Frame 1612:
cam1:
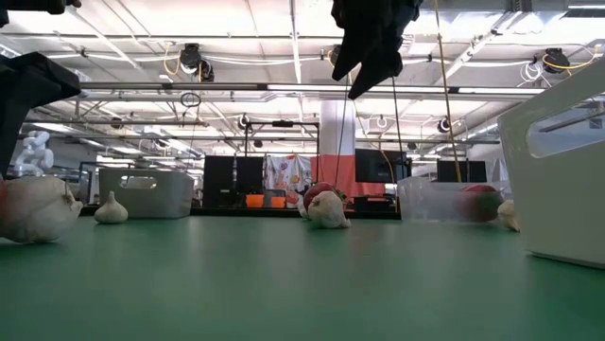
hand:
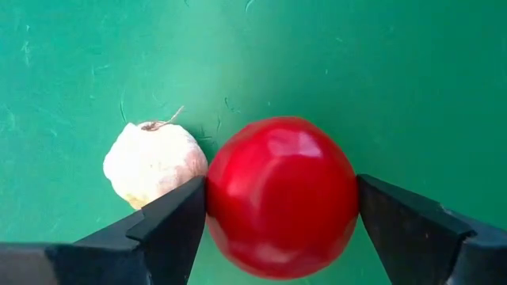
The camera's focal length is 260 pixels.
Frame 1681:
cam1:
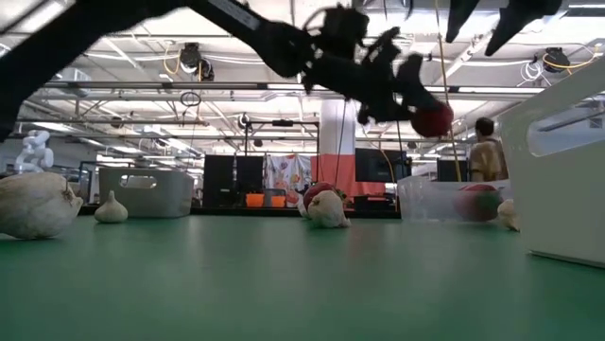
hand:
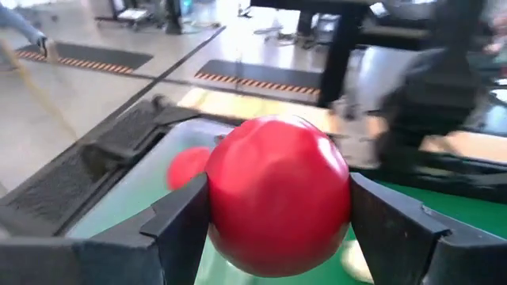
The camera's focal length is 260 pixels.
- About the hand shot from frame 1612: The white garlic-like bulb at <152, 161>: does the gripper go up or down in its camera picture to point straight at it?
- Move up in the image.
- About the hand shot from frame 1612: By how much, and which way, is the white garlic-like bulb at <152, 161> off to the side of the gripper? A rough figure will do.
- Should be 5 cm to the left.
